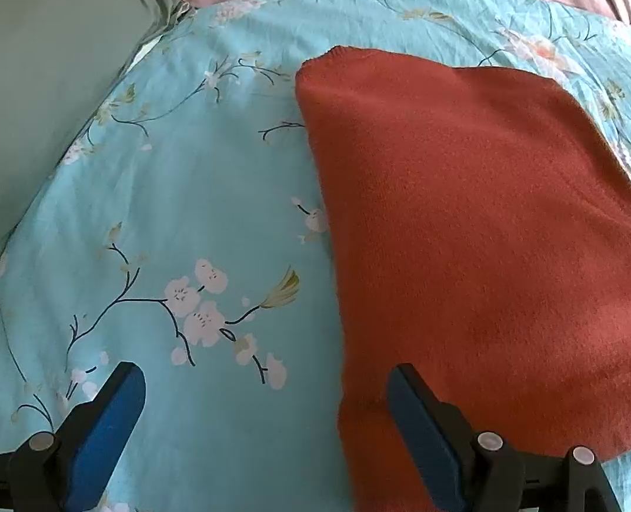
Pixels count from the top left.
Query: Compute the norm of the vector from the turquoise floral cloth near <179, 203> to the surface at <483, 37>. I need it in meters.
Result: About 0.374 m.
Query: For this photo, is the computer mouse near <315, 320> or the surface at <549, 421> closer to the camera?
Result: Not in this picture.
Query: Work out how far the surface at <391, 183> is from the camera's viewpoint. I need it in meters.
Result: About 0.184 m.
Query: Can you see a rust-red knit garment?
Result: Yes.
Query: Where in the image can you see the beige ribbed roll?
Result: Not in view.
